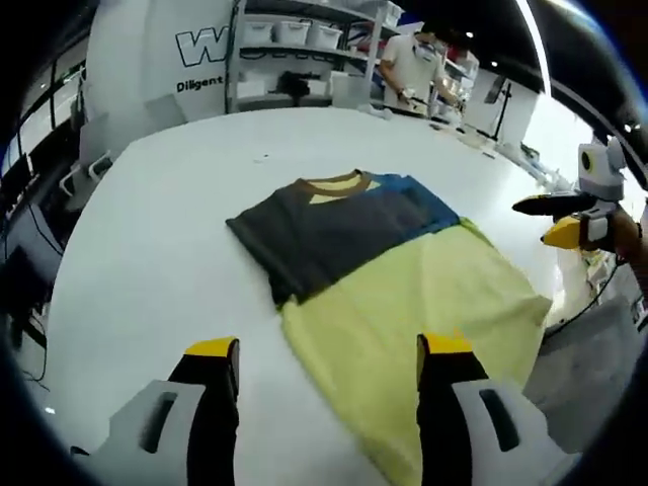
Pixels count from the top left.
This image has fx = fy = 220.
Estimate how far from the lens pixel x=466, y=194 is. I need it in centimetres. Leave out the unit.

42.8

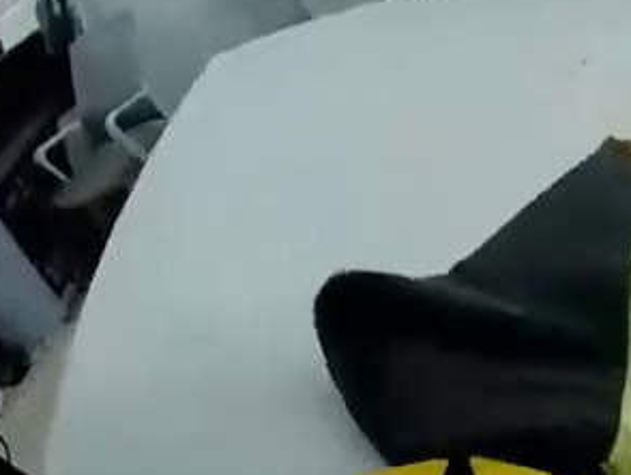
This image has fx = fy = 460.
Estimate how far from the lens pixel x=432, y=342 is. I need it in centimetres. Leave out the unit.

17.3

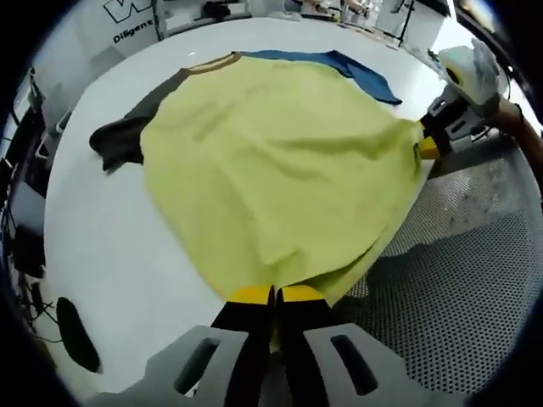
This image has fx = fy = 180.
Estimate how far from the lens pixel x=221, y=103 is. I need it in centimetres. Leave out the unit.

20.0

